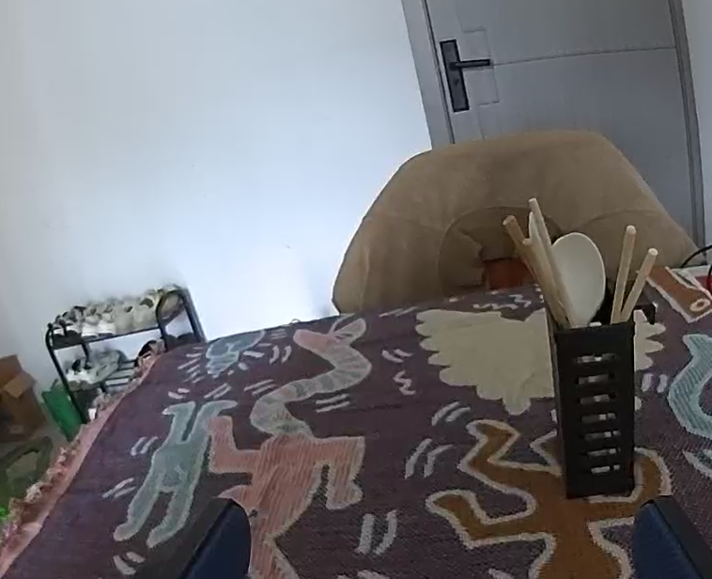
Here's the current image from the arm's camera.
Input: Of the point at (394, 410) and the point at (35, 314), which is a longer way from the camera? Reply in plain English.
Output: Looks like the point at (35, 314).
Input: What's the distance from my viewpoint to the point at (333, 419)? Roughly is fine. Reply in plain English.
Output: Estimated at 51 cm.
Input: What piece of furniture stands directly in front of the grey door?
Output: A brown padded chair stands in front of the grey door.
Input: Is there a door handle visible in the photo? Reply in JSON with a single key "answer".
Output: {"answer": "yes"}
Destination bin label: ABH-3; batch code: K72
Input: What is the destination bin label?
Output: The destination bin label is ABH-3.
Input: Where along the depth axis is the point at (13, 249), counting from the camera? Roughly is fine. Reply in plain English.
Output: The depth is 229 cm.
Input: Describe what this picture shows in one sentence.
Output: A robot's gripper view shows a table covered with a colourful patterned cloth, with a black utensil holder on it and a brown chair, a grey door and a shoe rack in the background.
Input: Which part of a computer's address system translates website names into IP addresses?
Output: The Domain Name System (DNS)
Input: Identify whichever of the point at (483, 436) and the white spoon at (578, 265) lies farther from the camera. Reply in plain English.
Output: The point at (483, 436) is further away.
